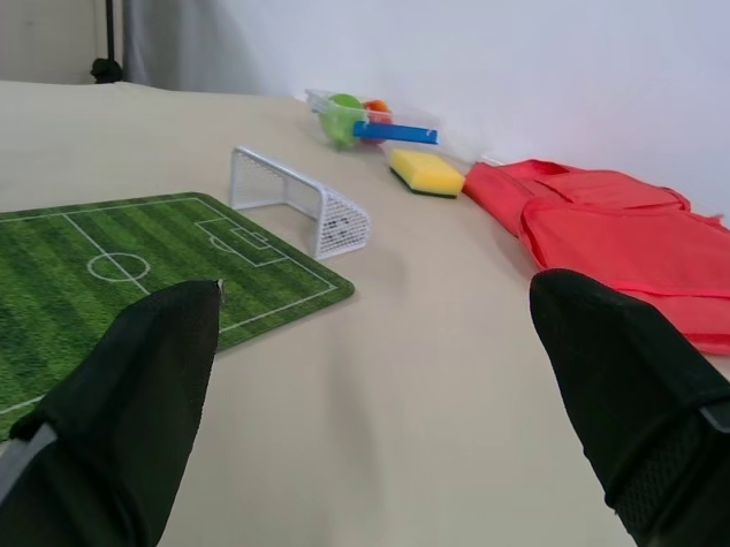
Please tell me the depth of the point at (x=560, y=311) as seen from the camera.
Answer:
That's 8.7 centimetres.
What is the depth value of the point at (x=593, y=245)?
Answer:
Maybe 40.6 centimetres.
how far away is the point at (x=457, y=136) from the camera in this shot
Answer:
Around 76.5 centimetres.
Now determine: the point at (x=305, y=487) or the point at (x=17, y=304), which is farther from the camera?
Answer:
The point at (x=17, y=304), it's more distant.
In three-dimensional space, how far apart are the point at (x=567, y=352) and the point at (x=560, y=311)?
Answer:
About 0.8 centimetres, straight-line.
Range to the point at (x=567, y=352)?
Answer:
About 8.6 centimetres.
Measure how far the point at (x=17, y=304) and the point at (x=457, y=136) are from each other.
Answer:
They're about 68.2 centimetres apart.
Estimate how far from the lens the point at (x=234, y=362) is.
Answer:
The camera is 21.7 centimetres from the point at (x=234, y=362).
